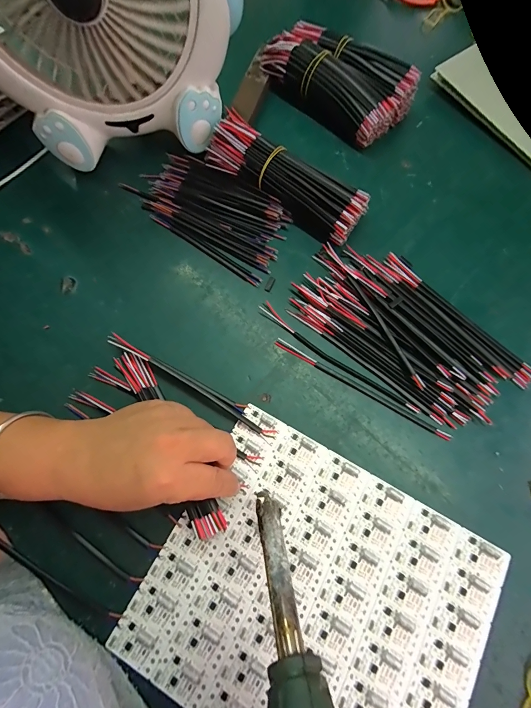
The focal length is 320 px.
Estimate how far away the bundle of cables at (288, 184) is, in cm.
33.7
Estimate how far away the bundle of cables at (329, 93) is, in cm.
38.4
